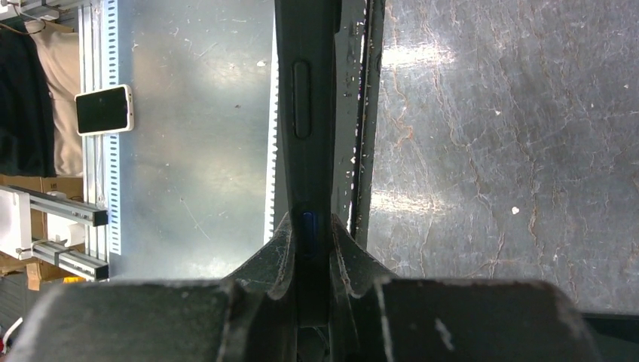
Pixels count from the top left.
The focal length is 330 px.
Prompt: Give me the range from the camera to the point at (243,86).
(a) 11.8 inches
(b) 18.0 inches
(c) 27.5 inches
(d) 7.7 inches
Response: b

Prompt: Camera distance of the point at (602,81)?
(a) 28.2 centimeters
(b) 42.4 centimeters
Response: a

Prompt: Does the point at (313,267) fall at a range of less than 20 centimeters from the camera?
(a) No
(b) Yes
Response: b

